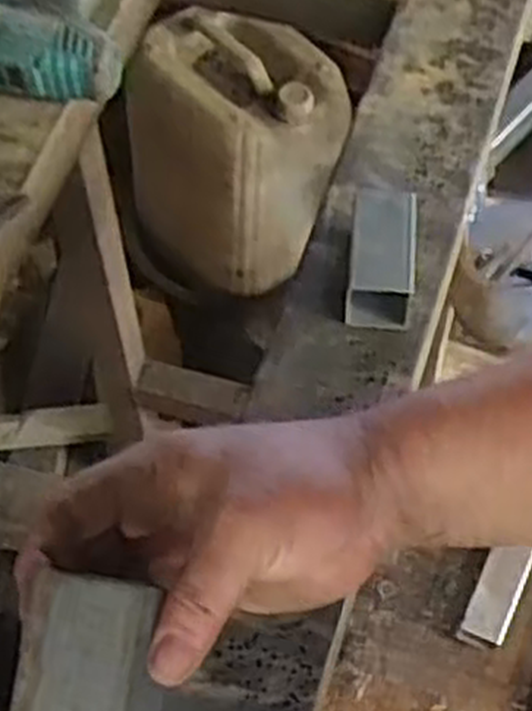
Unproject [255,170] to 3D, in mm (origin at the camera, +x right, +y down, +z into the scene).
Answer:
(-12, -236, 1464)

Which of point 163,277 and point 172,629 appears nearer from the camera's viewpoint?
point 172,629

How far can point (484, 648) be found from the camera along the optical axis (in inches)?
53.89

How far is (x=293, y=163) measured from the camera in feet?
4.781

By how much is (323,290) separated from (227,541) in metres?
0.362

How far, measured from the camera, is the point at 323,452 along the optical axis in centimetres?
41.3

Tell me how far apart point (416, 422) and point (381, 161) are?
38.6cm

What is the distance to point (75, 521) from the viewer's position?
42.3 centimetres

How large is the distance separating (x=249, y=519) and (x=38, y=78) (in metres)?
0.479

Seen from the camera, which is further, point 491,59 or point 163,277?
point 163,277

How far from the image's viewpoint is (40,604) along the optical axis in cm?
39.4

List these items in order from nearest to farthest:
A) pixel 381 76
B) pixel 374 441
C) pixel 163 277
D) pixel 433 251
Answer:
1. pixel 374 441
2. pixel 433 251
3. pixel 381 76
4. pixel 163 277

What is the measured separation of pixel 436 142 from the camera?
78.5cm

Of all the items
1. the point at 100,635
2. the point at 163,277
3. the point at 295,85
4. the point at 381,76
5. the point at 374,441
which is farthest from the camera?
the point at 163,277

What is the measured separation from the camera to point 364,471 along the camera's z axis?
1.372 ft

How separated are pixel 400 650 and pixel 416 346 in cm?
78.7

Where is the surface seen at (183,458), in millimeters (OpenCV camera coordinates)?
(-31, 40, 419)

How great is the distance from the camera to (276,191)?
148.8 centimetres

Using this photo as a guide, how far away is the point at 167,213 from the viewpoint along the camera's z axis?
4.958 feet

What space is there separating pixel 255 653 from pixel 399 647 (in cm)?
84.2

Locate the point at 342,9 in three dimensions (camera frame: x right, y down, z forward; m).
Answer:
(0.061, -0.267, 0.895)

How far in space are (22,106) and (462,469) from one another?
0.502 meters
